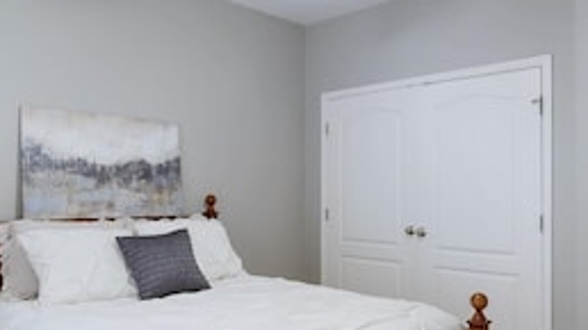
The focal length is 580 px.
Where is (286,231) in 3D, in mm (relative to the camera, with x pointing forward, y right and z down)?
(4833, -54, 559)

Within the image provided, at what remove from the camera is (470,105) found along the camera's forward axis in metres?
3.92

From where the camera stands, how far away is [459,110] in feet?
13.0

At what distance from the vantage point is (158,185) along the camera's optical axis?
13.1 feet

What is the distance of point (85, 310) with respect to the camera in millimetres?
2643

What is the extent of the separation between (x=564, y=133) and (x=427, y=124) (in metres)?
0.98

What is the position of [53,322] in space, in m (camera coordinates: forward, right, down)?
(2.41, -0.98, 0.65)

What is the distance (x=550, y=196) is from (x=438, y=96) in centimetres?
106

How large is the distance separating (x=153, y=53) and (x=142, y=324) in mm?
2227

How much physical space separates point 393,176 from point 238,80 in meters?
1.41

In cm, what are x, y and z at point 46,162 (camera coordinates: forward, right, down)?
(350, -144, -1)

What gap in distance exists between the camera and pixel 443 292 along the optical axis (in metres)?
4.00

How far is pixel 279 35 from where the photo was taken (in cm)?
490

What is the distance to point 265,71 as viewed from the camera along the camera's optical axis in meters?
4.78

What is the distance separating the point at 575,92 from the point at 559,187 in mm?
580

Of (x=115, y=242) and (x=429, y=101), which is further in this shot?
(x=429, y=101)

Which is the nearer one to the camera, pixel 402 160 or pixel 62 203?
pixel 62 203

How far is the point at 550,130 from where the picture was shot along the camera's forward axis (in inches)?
138

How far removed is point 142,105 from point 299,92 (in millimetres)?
1529

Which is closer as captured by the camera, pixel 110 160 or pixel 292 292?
pixel 292 292

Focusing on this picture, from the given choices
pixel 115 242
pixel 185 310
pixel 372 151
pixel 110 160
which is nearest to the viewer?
pixel 185 310

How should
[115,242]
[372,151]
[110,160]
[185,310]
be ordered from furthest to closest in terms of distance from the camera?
1. [372,151]
2. [110,160]
3. [115,242]
4. [185,310]

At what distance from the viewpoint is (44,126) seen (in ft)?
11.5
